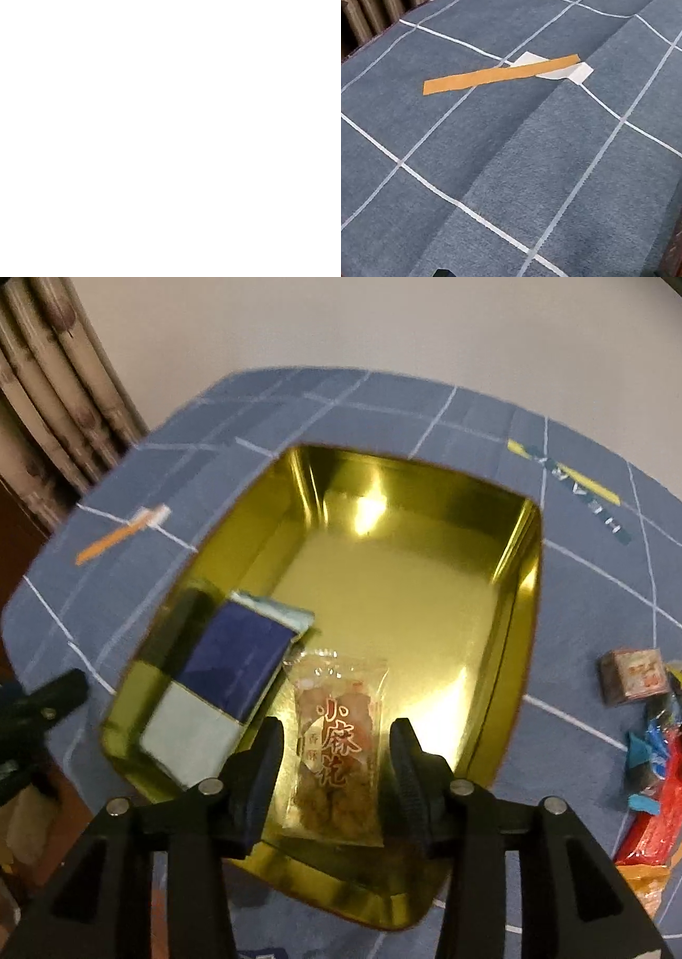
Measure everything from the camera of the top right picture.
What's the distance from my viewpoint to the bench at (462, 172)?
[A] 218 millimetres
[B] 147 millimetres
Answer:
A
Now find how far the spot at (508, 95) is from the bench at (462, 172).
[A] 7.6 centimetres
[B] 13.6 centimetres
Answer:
A
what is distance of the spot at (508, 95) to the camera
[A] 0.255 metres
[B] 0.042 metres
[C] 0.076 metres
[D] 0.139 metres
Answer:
A
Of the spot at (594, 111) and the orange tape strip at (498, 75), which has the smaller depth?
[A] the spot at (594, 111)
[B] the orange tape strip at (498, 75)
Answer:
A
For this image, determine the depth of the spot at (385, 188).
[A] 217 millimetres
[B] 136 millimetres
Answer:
A
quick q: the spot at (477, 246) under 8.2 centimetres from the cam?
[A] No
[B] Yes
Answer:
A
